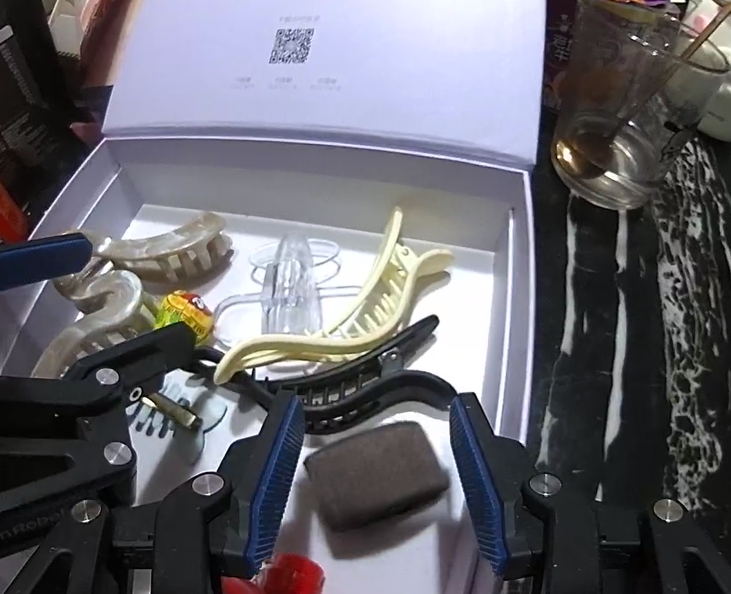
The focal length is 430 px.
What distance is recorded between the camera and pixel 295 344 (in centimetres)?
14.8

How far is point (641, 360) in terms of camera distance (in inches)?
6.72

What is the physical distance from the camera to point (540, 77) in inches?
5.89

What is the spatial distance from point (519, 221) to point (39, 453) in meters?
0.174

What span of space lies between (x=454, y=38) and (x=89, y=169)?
0.195 m

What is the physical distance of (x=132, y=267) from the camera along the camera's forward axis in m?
0.174

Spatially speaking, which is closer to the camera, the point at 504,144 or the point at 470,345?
the point at 504,144

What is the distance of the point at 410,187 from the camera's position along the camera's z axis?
18.0 cm

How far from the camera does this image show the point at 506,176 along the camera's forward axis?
0.160 meters

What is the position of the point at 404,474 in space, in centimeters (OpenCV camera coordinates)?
(1.2, 5.5, 12.2)

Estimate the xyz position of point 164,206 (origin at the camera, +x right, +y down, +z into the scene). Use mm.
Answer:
(-121, -54, 231)

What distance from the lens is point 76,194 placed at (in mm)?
183

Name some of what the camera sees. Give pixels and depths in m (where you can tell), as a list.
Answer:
- glass (621,123)
- brown hair roller (375,474): 0.122 m

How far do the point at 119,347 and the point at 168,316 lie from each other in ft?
0.162

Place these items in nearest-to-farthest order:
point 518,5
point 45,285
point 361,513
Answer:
point 361,513 < point 518,5 < point 45,285

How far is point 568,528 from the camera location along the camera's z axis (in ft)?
0.204

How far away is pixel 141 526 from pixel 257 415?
103 millimetres

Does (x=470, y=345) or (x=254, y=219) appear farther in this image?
(x=254, y=219)
